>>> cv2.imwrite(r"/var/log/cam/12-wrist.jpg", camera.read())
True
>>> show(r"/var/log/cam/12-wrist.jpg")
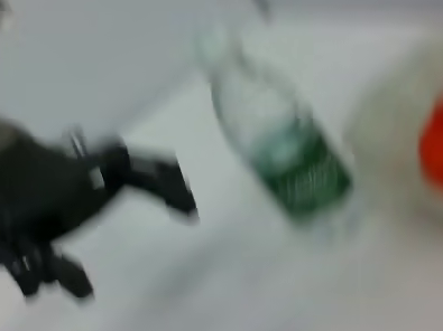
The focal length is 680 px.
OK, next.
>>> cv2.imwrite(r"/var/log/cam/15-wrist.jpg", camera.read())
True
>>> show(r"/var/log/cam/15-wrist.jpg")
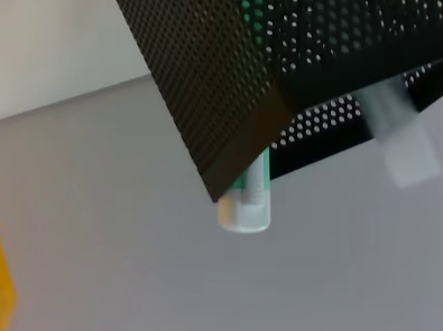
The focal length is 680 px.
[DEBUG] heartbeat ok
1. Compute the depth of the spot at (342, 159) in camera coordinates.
Measured from the camera, the spot at (342, 159) is 0.415 metres away.
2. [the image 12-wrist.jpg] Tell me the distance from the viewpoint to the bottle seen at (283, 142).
Along the camera's viewing axis, the bottle seen at (283, 142) is 0.458 metres out.
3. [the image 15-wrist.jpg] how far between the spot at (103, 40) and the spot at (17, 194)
The estimated distance from the spot at (17, 194) to the spot at (103, 40) is 0.097 metres.
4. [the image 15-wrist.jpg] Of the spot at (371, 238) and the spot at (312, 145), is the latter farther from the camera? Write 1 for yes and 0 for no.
0
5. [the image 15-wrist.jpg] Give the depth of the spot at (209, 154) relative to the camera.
The spot at (209, 154) sits 0.196 metres from the camera.
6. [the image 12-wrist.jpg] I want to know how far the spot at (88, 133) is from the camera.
Judging by eye, the spot at (88, 133) is 0.905 metres from the camera.
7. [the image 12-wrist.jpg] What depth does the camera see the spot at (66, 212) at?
The spot at (66, 212) lies at roughly 0.409 metres from the camera.
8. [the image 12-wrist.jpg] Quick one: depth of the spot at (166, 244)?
From the lens, the spot at (166, 244) is about 0.652 metres away.
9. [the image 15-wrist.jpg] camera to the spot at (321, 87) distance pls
The scene depth at the spot at (321, 87) is 0.147 metres.
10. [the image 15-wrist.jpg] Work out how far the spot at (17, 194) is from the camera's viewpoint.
The spot at (17, 194) lies at roughly 0.355 metres from the camera.
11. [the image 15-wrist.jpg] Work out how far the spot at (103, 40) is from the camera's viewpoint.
The spot at (103, 40) lies at roughly 0.325 metres from the camera.
